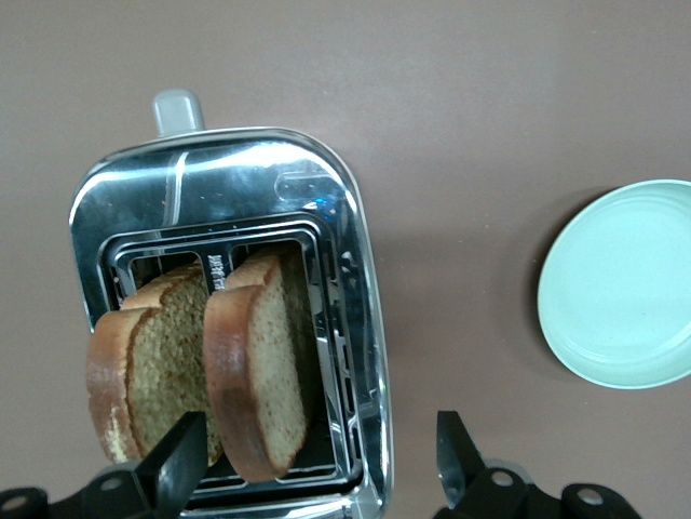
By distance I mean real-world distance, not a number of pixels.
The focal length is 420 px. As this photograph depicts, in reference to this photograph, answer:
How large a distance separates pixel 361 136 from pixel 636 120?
0.798 ft

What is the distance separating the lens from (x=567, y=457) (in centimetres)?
44.4

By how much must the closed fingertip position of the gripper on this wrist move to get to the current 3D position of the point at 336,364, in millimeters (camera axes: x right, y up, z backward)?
(4, 8, -60)

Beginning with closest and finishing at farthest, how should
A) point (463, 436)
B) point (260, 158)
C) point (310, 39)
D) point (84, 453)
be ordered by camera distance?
point (463, 436)
point (260, 158)
point (310, 39)
point (84, 453)

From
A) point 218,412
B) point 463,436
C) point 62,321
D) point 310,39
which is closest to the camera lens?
point 463,436

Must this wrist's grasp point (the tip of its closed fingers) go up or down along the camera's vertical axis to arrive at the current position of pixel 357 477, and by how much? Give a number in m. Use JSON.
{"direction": "down", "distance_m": 0.061}

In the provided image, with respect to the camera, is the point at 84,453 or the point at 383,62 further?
the point at 84,453

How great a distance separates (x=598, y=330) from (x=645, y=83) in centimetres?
22.5

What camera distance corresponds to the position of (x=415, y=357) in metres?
0.418

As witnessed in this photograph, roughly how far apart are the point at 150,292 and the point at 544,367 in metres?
0.376

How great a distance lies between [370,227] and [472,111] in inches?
5.29

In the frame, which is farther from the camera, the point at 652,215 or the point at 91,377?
the point at 652,215

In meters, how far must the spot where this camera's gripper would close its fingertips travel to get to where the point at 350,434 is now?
0.077

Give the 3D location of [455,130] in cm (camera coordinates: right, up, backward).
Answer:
(9.4, 11.8, -36.8)

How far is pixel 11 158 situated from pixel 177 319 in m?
0.295

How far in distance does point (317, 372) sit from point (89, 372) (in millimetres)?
118

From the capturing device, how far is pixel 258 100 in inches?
14.25

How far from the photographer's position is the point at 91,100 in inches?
14.24

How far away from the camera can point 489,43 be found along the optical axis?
352 millimetres

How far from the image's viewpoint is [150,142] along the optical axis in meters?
0.204

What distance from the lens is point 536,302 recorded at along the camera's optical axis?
1.326 feet

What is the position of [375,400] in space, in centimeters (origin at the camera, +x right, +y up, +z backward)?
(1.5, -7.5, -23.1)

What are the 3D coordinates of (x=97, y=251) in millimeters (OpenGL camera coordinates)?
(-126, 6, -208)

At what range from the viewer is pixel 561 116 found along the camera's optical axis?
0.365 meters

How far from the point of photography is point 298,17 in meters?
0.347

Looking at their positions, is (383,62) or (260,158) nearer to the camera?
(260,158)

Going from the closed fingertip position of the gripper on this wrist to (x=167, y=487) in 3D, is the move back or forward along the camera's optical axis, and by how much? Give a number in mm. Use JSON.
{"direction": "back", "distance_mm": 45}
